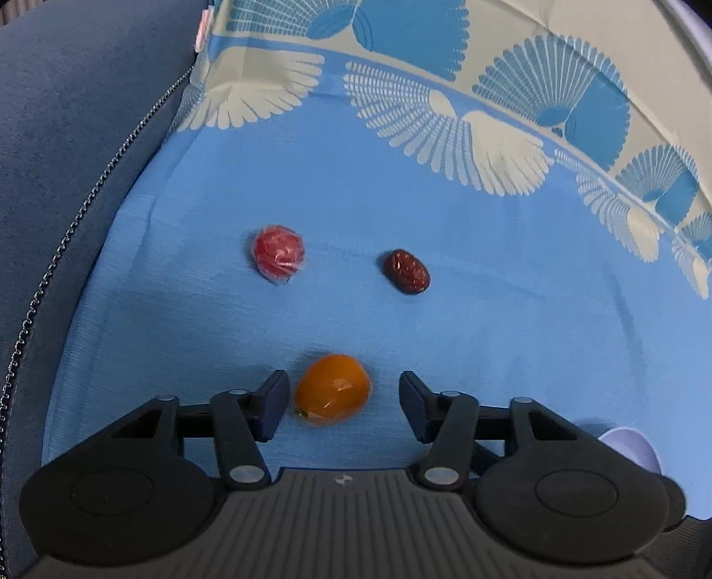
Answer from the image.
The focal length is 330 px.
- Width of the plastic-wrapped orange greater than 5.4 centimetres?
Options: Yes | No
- No
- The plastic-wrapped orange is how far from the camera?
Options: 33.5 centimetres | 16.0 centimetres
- 16.0 centimetres
